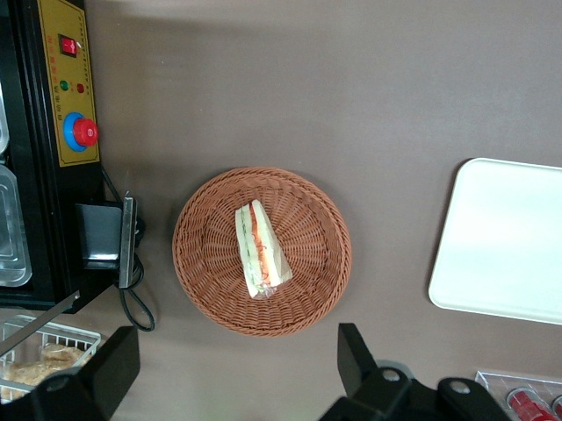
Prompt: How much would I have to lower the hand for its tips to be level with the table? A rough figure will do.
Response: 425mm.

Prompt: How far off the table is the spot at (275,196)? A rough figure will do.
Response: 17mm.

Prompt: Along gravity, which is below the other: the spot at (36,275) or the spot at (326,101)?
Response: The spot at (326,101).

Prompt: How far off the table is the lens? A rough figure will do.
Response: 569mm.

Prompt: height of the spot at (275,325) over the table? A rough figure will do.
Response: 46mm.

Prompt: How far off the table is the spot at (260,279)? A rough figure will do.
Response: 125mm.

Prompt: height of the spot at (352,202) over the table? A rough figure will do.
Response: 0mm.

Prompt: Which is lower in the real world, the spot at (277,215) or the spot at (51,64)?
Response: The spot at (277,215).

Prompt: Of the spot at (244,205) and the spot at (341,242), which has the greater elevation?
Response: The spot at (341,242).

